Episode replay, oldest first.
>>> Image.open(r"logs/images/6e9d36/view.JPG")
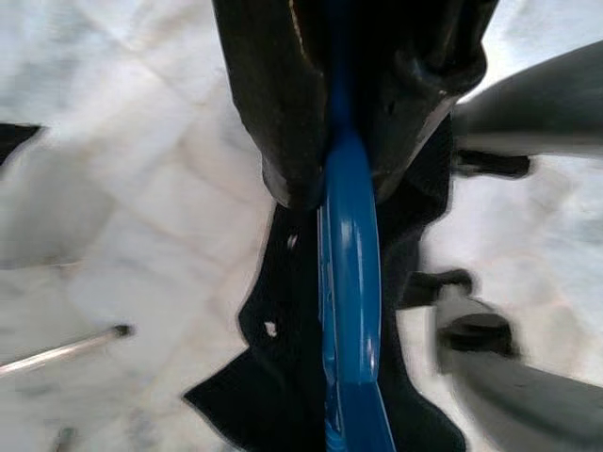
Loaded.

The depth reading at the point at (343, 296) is 7 cm.
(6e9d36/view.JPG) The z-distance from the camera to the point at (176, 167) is 82 cm.
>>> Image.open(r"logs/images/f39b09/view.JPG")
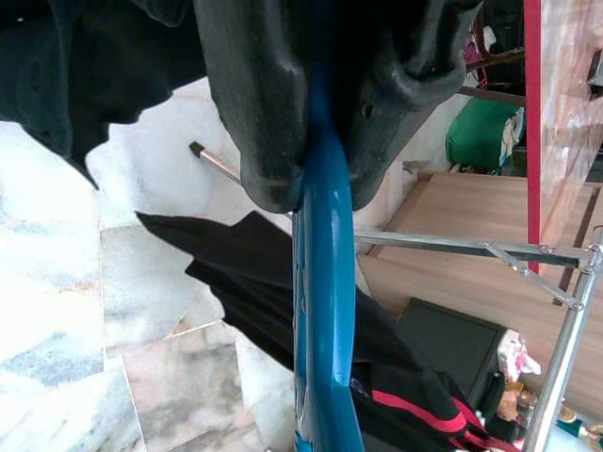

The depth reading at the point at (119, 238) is 90 cm.
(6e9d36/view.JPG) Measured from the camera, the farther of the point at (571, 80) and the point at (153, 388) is the point at (153, 388).
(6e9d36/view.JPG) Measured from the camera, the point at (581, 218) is 73 cm away.
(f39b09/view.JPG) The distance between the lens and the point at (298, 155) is 7 cm.
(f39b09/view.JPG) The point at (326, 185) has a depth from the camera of 7 cm.
